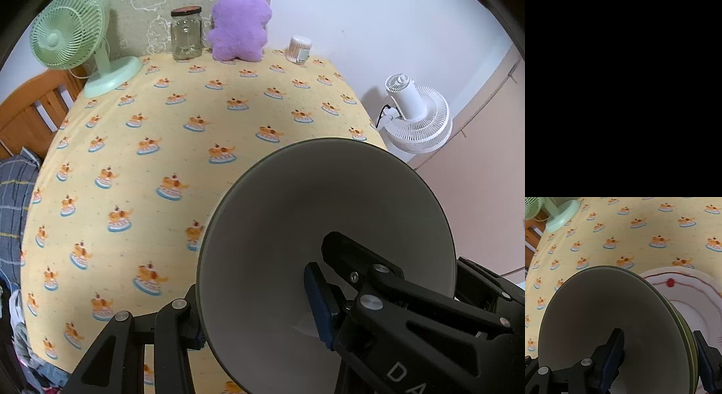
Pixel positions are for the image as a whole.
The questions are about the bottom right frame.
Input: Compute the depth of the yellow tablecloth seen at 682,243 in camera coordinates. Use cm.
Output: ~27.0 centimeters
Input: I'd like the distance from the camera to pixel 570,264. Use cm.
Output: ~37.9 centimeters
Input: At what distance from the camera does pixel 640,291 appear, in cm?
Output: ~8.0 centimeters
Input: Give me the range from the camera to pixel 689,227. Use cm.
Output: ~27.8 centimeters
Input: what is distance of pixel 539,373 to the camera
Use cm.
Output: ~7.2 centimeters
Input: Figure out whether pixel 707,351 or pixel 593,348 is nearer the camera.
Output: Pixel 707,351
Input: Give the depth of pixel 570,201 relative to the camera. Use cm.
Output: ~51.7 centimeters
